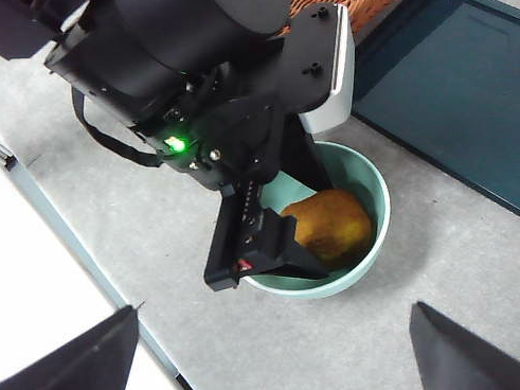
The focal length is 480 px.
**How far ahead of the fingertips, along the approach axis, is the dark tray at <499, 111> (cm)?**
27.8

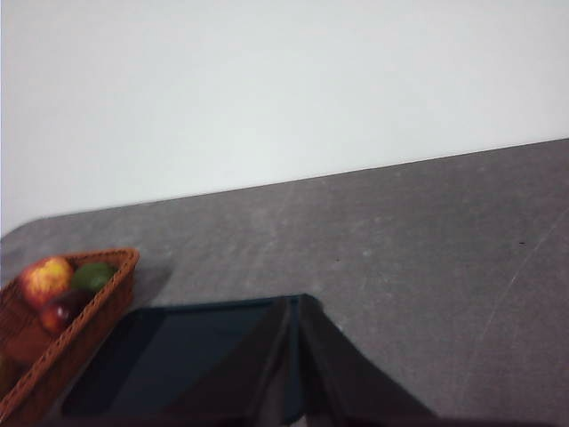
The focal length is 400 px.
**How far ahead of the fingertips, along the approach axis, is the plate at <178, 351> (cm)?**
26.5

